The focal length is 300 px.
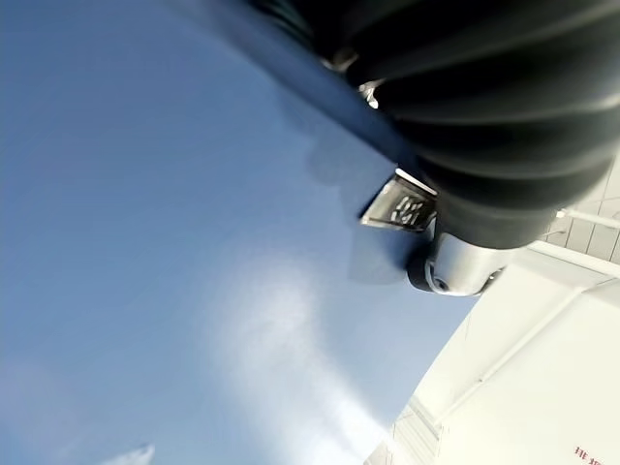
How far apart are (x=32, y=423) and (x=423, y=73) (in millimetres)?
110

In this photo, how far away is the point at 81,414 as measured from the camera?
0.235 ft

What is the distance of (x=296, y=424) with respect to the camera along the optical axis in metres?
0.13

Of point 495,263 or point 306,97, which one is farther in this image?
point 495,263

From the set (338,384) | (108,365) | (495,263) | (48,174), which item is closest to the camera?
(48,174)

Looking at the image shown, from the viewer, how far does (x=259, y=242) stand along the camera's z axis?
0.07 meters

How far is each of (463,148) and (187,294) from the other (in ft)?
0.22

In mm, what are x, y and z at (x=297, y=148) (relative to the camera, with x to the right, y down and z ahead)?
(-4, -22, 65)

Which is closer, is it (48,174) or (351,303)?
(48,174)

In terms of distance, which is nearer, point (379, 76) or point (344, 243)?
point (379, 76)

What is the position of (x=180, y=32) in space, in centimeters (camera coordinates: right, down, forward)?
(-2.1, -3.4, 4.8)

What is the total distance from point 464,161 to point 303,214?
0.04 meters

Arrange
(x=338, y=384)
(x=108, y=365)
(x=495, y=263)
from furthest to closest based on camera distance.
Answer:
1. (x=338, y=384)
2. (x=495, y=263)
3. (x=108, y=365)

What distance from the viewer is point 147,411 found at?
0.08 m

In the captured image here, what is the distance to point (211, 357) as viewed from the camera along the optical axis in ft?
0.28

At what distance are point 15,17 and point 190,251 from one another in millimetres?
43

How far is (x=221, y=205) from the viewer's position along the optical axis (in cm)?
6.4

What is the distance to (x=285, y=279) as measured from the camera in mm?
86

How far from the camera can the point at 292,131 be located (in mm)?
63

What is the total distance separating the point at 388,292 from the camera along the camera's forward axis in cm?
12.7

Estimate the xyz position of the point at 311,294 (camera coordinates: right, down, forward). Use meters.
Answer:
(-0.002, 0.014, 0.097)

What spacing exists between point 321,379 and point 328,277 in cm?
5.8

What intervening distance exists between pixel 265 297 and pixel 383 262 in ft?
0.15
